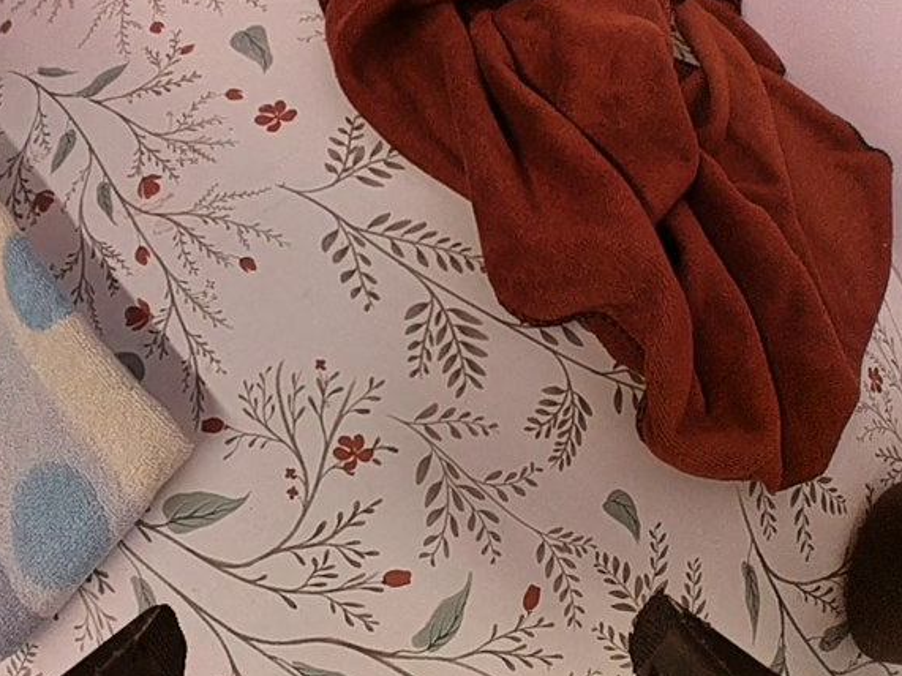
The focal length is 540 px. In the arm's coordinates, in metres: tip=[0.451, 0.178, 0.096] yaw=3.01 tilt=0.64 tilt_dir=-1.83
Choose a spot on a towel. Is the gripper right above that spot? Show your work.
Towel: pixel (675, 204)
Going straight down, the gripper lands at: (386, 561)
Gap right in the image ≈ 0.115 m
Gap up in the image ≈ 0.128 m
Image right, in the arm's axes = (cos(yaw), sin(yaw)) = (cos(3.01), sin(3.01)) = (-0.991, 0.131)
Image up, in the arm's axes = (-sin(yaw), cos(yaw)) = (-0.131, -0.991)
Move = gap right · image right + gap up · image up = 0.115 · (-0.991, 0.131) + 0.128 · (-0.131, -0.991) = (-0.131, -0.112) m
Goal = tip + move = (0.451, 0.178) + (-0.131, -0.112) = (0.320, 0.066) m
Length of the move = √((-0.131)² + (-0.112)²) = 0.172 m
Lined up (within 0.02 m)? 0.172 ≥ 0.02, so no
